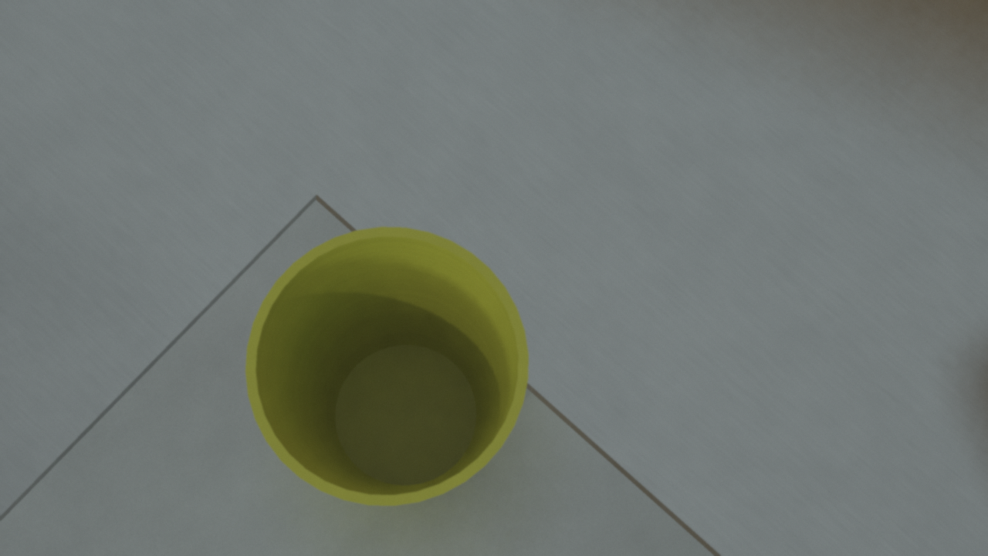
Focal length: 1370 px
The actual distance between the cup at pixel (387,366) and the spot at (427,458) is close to 0.036 meters.
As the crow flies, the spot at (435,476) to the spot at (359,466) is 0.027 meters.
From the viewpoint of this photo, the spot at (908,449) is 1.361 meters away.
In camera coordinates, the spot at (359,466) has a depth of 0.486 meters.
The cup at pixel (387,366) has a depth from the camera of 0.495 meters.
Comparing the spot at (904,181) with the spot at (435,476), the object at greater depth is the spot at (904,181).
